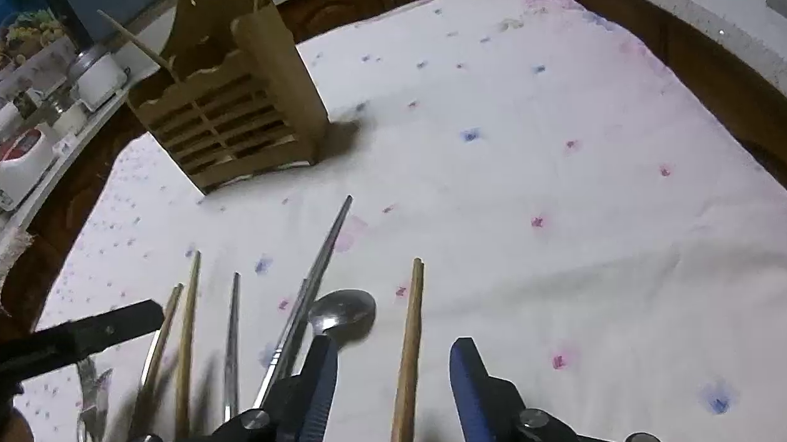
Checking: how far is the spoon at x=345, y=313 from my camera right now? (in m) 0.202 meters.
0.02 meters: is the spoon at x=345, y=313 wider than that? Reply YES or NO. YES.
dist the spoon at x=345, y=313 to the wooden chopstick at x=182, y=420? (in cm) 12.6 centimeters.
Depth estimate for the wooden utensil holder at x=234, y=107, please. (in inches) 11.2 inches.
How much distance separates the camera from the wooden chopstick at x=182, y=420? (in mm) 194 millimeters.
